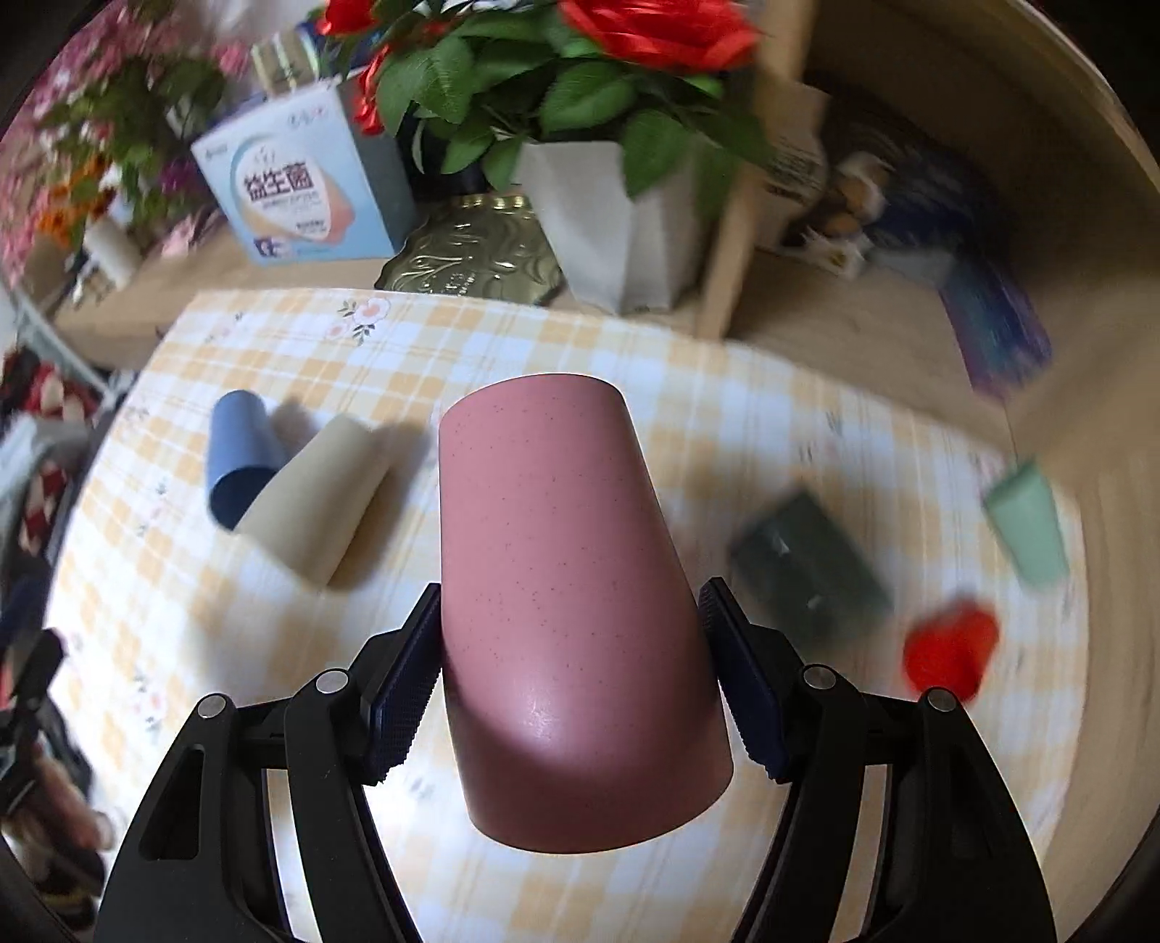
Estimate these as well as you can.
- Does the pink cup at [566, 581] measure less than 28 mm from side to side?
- no
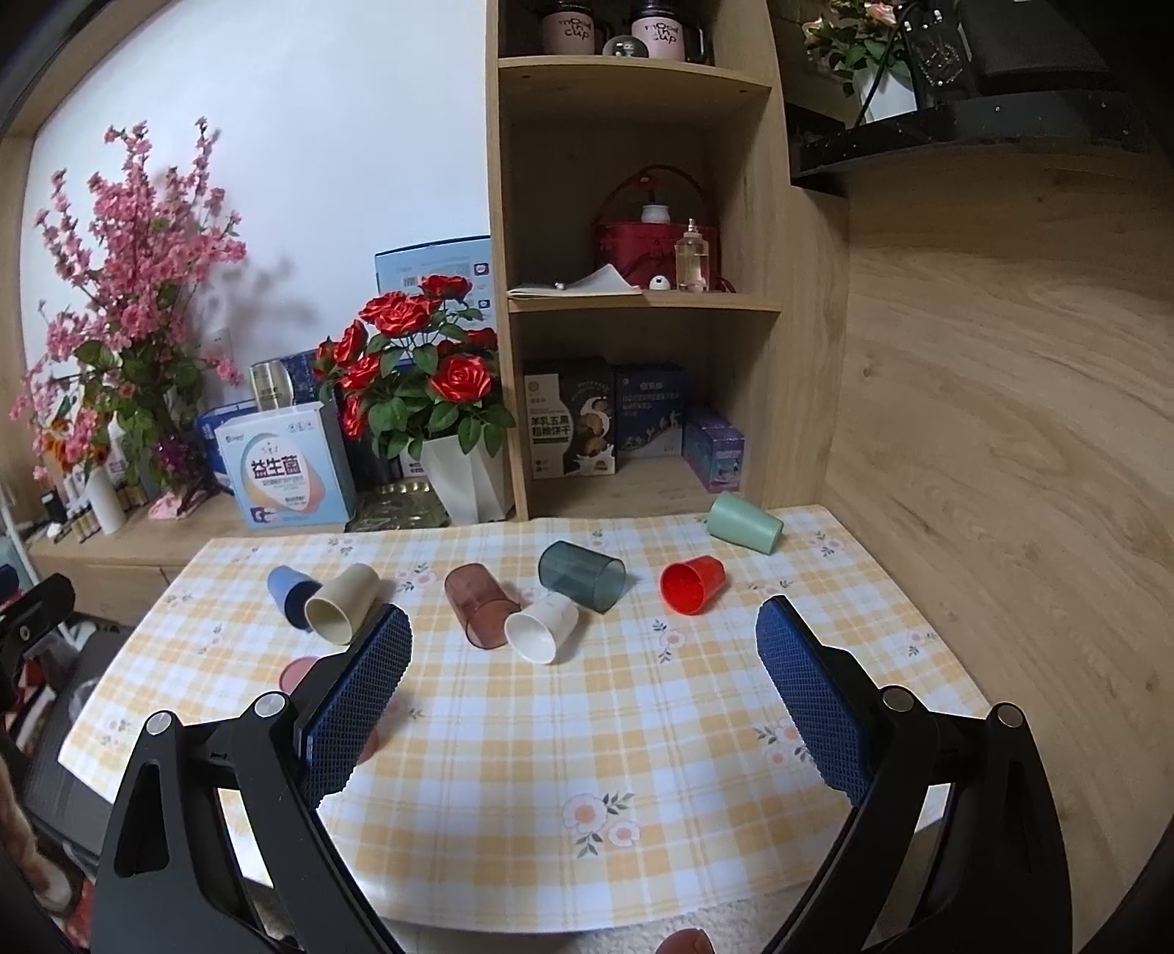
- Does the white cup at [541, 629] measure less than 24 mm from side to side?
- no
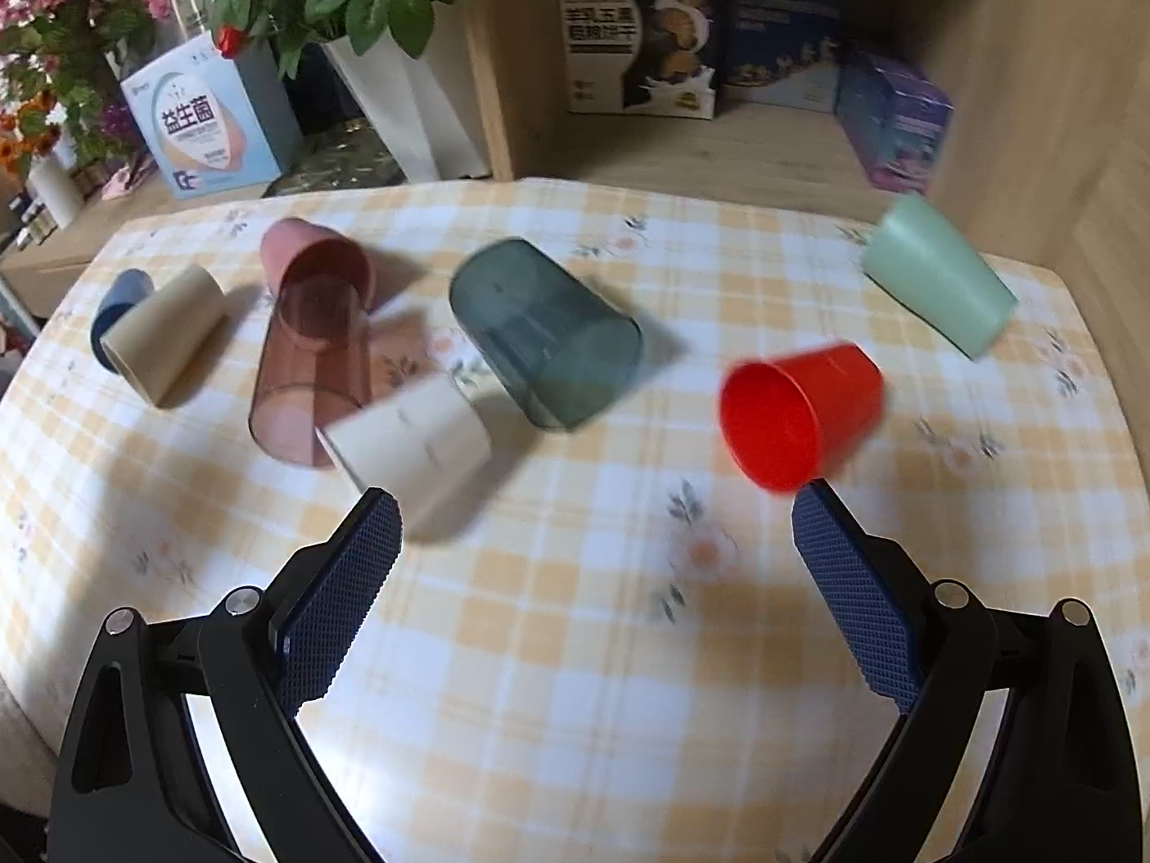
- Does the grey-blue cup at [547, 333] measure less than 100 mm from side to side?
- yes
